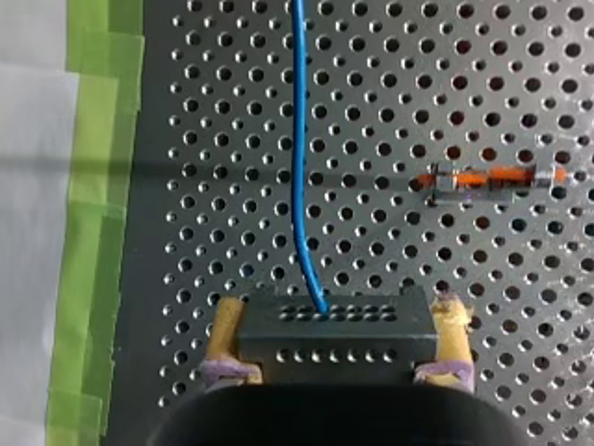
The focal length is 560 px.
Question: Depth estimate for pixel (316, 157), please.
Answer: ~329mm

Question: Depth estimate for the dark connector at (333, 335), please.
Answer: ~106mm

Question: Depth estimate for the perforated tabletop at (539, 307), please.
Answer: ~310mm

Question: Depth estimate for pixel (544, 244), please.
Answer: ~307mm

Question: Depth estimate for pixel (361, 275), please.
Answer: ~328mm

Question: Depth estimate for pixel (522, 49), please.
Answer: ~305mm

